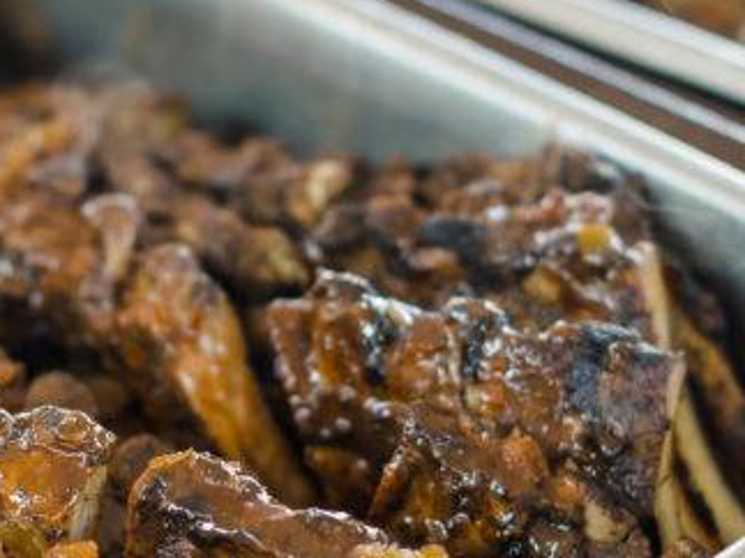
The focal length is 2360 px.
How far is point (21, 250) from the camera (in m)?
0.757
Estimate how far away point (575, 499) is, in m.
0.640
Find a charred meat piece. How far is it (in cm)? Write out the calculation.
Pixel: (476, 383)
Endpoints: (273, 347), (670, 416)
Size in pixels = sqrt((670 - 273)^2 + (416 - 347)^2) = 403 px
Actual size ≈ 11.3 cm
Depth = focal length * actual size / size in pixels = 2360 * 11.3 / 403 = 66.2 cm
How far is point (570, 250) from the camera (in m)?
0.710
